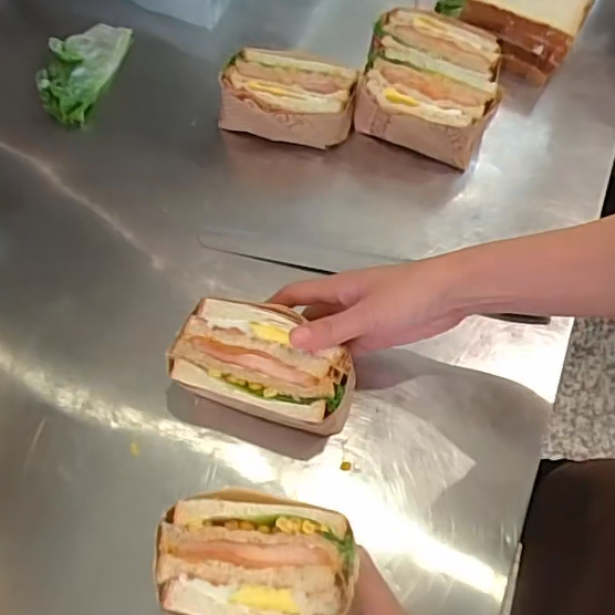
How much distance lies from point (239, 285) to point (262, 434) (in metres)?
0.156

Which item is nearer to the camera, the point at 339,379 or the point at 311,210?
the point at 339,379

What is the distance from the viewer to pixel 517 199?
2.014 ft

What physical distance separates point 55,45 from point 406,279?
50.5cm

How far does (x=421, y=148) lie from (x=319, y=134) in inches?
4.11

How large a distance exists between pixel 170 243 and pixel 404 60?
11.26 inches

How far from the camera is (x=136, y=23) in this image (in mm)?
757

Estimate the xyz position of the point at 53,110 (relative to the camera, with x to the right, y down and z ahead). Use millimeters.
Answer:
(-259, -202, 631)

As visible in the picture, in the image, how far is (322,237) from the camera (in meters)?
0.572

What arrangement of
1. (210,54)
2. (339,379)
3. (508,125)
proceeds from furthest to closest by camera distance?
(210,54)
(508,125)
(339,379)

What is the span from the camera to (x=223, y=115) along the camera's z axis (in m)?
0.615

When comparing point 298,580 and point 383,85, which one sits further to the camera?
point 383,85

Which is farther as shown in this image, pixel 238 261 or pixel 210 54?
pixel 210 54

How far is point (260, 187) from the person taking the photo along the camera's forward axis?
0.603 meters

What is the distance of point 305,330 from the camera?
0.428m

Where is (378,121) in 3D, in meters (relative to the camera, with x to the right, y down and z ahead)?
(0.069, -0.180, 0.598)

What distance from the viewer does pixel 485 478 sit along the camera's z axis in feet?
1.571

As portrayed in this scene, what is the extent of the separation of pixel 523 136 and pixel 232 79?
304mm

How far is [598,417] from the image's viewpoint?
136.9cm

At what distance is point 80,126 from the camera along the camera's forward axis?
0.637 metres

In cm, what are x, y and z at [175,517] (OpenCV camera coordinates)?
(-8.4, 13.3, 39.4)

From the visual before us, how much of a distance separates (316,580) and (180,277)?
308 mm

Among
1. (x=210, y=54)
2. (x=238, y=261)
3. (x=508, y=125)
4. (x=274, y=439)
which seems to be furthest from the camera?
(x=210, y=54)
